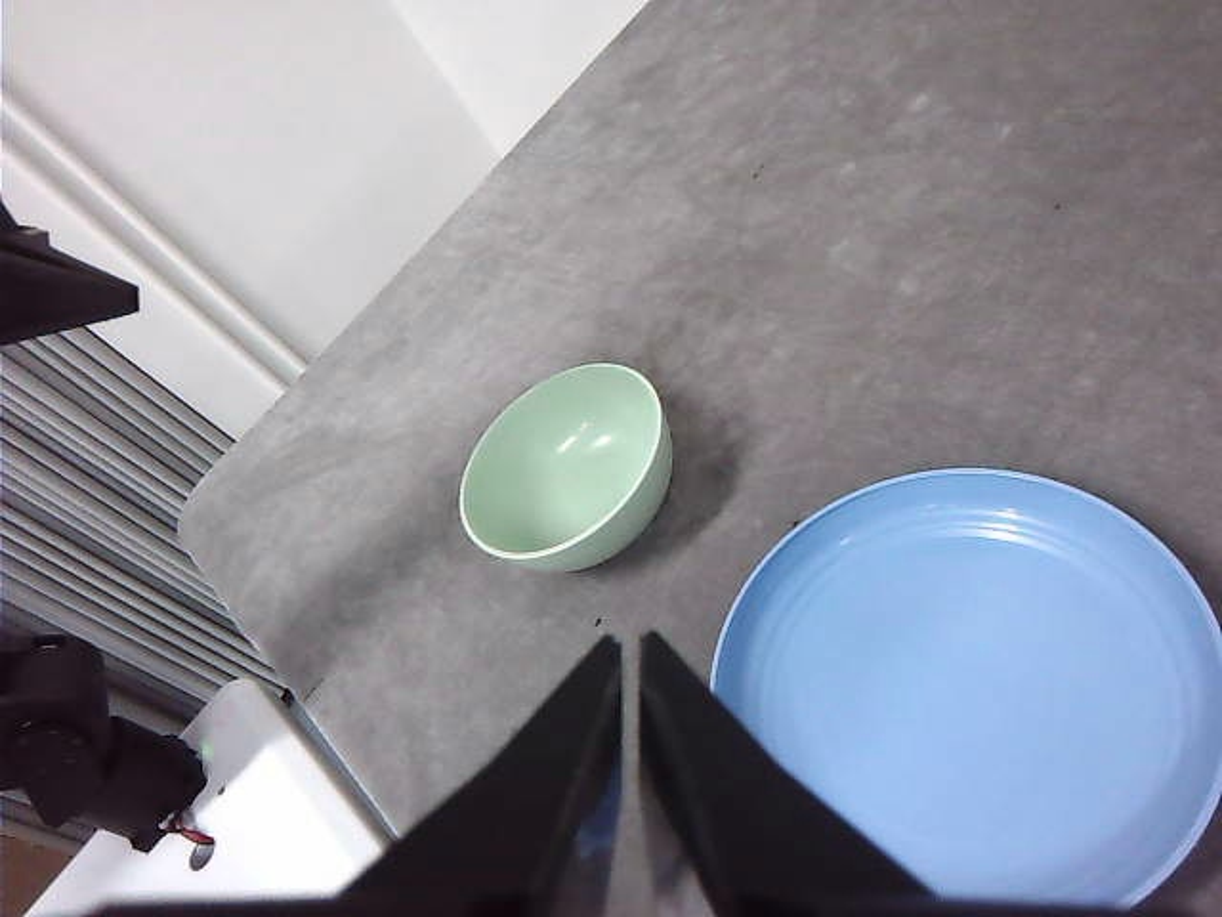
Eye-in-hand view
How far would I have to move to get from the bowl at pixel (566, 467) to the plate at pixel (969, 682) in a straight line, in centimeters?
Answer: About 28.5 centimeters apart.
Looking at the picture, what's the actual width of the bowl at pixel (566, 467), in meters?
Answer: Just about 0.132 meters.
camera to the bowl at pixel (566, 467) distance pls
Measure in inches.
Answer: Approximately 22.0 inches.
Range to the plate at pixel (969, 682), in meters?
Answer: Maybe 0.356 meters.
